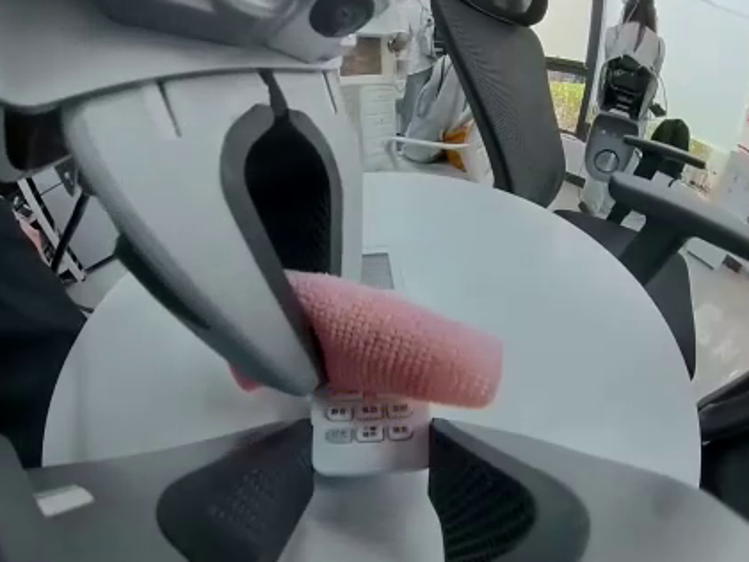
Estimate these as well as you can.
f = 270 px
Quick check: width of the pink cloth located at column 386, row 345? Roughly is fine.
approx. 30 mm
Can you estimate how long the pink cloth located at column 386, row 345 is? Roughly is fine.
approx. 56 mm
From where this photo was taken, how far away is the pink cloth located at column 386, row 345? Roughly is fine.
approx. 74 mm
